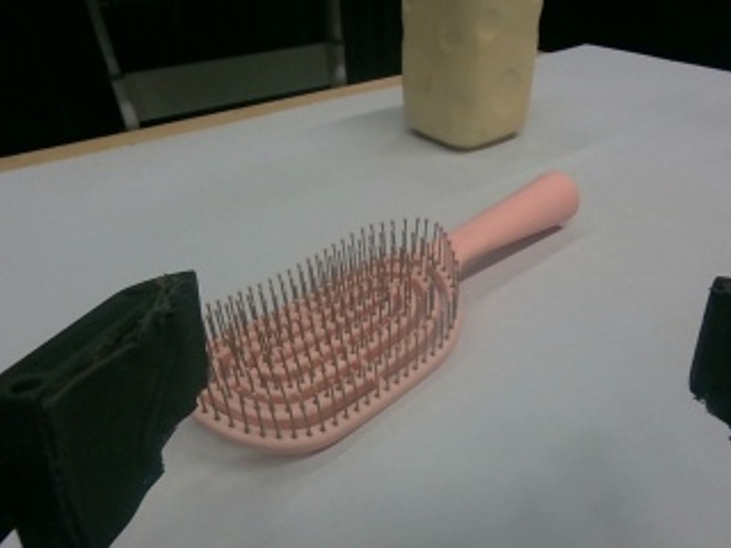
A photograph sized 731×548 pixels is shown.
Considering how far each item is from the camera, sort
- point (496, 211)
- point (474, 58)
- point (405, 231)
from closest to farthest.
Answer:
point (496, 211) < point (405, 231) < point (474, 58)

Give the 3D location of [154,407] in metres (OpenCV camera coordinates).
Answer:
(-0.031, 0.020, 0.075)

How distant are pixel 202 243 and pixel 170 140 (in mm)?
179

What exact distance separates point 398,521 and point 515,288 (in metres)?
0.128

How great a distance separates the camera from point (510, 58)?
348 mm

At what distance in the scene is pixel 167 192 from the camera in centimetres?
34.5

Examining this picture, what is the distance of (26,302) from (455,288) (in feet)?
0.678

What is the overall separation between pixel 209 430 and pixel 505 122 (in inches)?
12.19

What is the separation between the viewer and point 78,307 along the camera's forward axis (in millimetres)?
247

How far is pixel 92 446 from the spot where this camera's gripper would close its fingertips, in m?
0.073

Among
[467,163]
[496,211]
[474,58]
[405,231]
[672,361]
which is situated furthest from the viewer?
[467,163]

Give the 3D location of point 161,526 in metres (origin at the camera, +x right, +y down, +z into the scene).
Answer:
(-0.062, 0.077, 0.155)

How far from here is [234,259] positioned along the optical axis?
273mm

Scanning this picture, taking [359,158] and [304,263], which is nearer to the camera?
[304,263]

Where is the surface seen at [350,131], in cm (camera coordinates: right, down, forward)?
(-1.2, -12.2, 42.6)

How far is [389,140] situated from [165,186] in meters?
0.173

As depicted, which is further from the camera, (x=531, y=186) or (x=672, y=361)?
(x=531, y=186)

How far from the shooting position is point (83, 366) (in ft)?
0.208

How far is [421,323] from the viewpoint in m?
0.203

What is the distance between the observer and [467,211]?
304 millimetres

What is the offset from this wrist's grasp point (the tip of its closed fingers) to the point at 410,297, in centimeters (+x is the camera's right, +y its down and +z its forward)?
(0.1, 0.3, 9.8)

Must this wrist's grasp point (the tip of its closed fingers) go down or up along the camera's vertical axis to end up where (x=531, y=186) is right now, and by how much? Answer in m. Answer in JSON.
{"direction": "up", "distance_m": 0.056}

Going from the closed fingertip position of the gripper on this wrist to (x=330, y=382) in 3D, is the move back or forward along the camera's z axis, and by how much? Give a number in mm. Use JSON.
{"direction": "forward", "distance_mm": 64}

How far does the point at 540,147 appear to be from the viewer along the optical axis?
38.1 cm

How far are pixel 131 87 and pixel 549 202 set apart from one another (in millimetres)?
1665

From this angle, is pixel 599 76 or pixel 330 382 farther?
pixel 599 76

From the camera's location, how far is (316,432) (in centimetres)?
16.9
